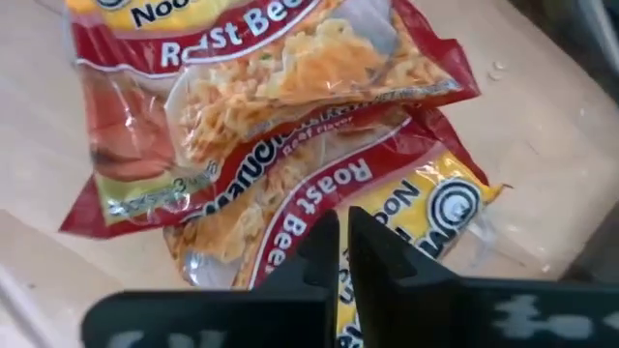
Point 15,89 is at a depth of 5.6 inches.
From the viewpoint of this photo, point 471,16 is 6.2 inches away.
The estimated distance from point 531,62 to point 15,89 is 9.9 inches.
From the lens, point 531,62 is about 6.4 inches away.
